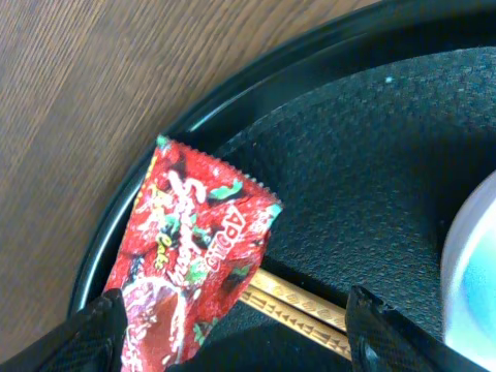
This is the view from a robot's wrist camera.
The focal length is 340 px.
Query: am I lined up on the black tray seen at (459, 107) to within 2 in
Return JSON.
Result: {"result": false}
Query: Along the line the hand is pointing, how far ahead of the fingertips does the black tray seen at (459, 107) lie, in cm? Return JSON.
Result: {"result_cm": 5}
